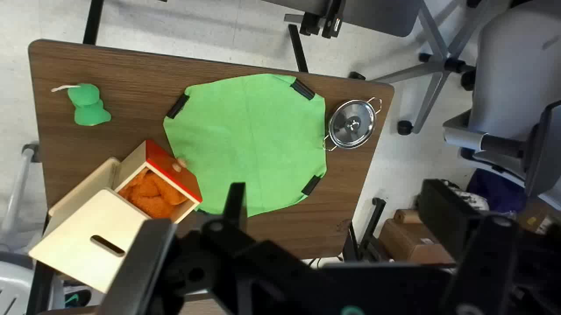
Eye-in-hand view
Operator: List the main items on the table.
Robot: Green cloth, lidded metal pot, wooden box with orange fabric, small green object, black strips
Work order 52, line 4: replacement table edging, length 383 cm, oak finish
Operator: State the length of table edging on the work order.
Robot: 383 cm
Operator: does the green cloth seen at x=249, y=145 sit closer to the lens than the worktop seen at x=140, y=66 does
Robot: no
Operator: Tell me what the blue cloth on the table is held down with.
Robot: The cloth is green; black strips hold it.
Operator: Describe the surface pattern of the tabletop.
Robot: It is brown with a streaky wood grain.
